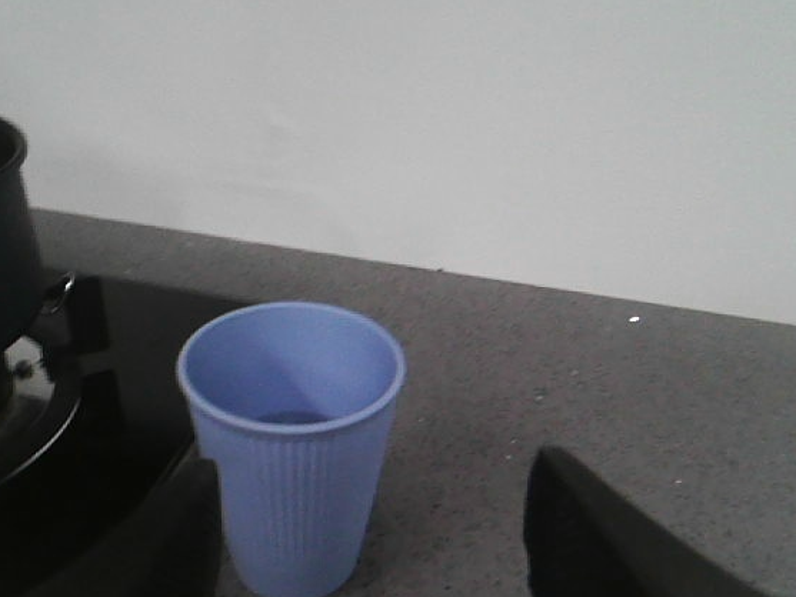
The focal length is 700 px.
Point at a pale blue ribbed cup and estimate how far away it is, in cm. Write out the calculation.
Pixel: (292, 384)
Edges: (272, 303), (351, 573)
Span in pixels = √((351 − 272)² + (573 − 303)²) = 281 px
Actual span ≈ 11.8 cm
Depth = focal length × actual span / span in pixels = 700 × 11.8 / 281 = 29.4 cm
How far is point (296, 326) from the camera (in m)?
0.30
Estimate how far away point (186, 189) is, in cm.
56.3
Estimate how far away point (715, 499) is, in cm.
36.2
